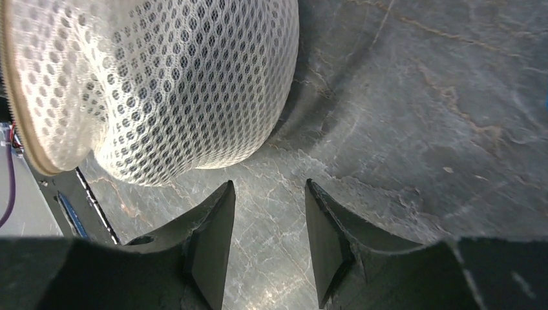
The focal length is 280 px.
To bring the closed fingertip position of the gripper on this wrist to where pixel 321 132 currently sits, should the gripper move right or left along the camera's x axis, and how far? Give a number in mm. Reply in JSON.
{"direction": "right", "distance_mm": 29}

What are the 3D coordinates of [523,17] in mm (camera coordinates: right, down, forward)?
(95, -53, 106)

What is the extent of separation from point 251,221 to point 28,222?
1.613 ft

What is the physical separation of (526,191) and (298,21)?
12.7 cm

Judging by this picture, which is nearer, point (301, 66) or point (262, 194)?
point (301, 66)

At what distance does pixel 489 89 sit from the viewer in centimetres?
11.5

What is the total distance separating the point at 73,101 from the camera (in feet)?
0.318

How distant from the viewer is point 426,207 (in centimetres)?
13.5

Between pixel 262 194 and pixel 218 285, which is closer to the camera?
pixel 218 285

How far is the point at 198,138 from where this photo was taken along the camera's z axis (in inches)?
4.72

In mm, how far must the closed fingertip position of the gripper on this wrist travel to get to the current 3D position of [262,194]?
41

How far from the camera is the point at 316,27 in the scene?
0.150m

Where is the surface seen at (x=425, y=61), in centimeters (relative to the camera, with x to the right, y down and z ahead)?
(6.9, -4.3, 12.5)

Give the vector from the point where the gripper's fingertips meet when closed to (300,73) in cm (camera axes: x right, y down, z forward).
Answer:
(1.7, -6.4, 1.0)

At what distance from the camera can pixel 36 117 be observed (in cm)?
10.0

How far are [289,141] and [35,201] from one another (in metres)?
0.474

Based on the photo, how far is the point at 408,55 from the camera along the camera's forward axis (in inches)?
5.05

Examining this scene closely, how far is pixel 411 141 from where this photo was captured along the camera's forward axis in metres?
0.134

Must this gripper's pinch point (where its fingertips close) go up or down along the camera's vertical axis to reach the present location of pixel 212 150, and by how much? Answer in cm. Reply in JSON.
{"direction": "up", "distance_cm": 2.0}

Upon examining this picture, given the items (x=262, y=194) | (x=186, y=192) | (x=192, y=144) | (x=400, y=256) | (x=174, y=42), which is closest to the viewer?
(x=400, y=256)

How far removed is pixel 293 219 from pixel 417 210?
7.2 centimetres

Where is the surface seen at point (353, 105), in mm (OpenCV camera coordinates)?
(42, -26, 146)

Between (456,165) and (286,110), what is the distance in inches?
3.61

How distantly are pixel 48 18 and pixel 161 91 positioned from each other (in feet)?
0.124

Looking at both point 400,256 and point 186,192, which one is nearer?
point 400,256

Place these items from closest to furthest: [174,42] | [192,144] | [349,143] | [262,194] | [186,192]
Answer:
[174,42], [192,144], [349,143], [262,194], [186,192]

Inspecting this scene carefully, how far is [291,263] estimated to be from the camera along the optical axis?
186 mm
